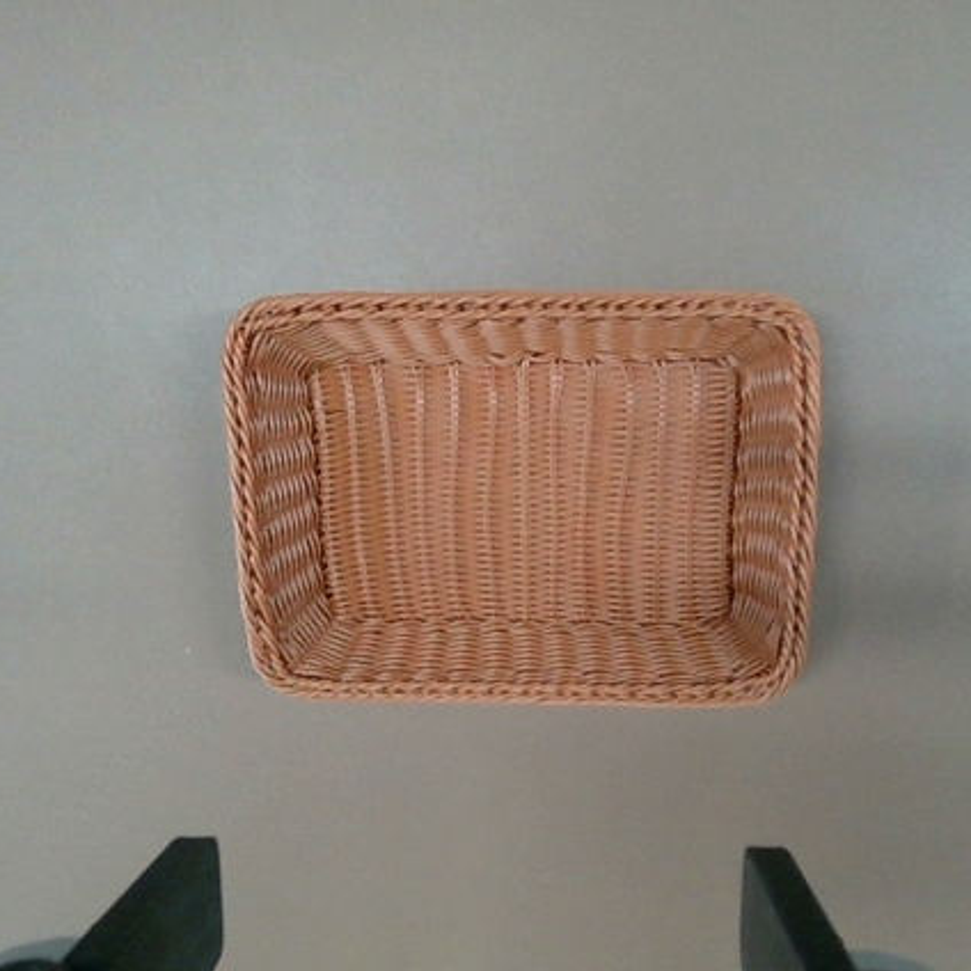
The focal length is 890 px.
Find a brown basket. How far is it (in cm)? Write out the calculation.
Location: (543, 498)
Opposite edges: (234, 498), (814, 498)
Size in the image = 814 − 234 = 580 px
Actual size ≈ 34.4 cm
Depth = focal length × actual size / size in the image = 890 × 34.4 / 580 = 52.8 cm
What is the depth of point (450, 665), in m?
0.574
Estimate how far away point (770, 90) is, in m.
0.530
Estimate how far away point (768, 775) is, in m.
0.625
